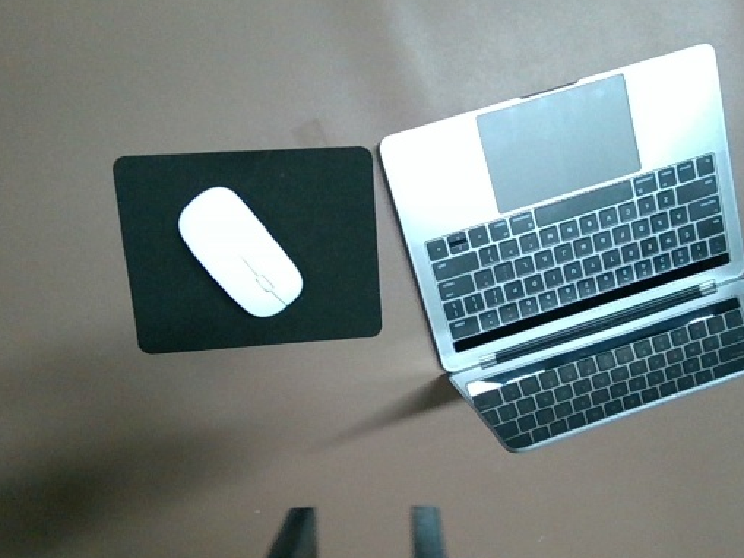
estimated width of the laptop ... 30.1 centimetres
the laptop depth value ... 49.5 centimetres
